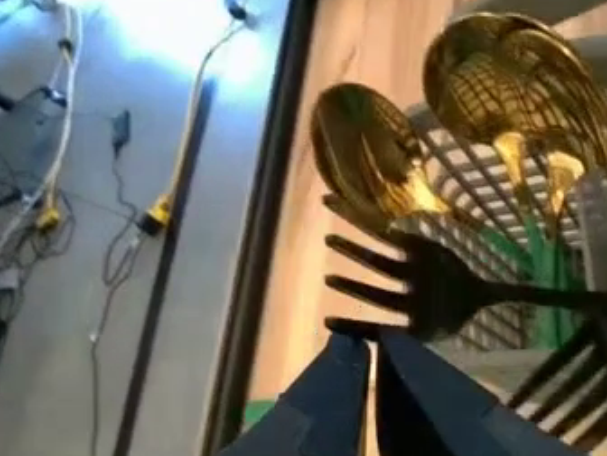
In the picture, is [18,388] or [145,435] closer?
[145,435]

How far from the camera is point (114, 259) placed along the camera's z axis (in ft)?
6.564

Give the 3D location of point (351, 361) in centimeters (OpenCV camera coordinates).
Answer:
(0.7, 2.0, 8.7)

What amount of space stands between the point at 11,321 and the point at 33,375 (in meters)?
0.355

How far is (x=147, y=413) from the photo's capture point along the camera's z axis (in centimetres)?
161.8

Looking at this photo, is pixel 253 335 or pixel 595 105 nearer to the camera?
pixel 595 105

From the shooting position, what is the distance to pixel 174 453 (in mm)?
1500

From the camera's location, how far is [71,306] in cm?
205.3

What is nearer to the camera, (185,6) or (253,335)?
(253,335)

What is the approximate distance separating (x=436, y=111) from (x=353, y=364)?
12.4cm

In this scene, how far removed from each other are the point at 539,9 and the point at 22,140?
2.778 metres

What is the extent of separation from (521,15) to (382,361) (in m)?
0.118

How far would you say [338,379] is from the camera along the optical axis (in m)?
0.080

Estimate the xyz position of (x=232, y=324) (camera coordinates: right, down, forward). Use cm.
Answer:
(-5.7, 7.7, 46.0)

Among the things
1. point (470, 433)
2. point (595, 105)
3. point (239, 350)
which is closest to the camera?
point (470, 433)

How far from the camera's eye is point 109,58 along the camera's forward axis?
104.30 inches

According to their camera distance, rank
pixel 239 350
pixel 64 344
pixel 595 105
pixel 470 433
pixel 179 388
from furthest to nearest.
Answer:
1. pixel 64 344
2. pixel 179 388
3. pixel 239 350
4. pixel 595 105
5. pixel 470 433

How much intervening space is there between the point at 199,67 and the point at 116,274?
805 mm

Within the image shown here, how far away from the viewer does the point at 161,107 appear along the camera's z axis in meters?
2.218

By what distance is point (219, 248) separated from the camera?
5.583 feet

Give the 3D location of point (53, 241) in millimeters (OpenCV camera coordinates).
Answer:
(-991, 56, 2316)

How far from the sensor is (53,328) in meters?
2.071

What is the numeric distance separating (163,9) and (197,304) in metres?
1.459
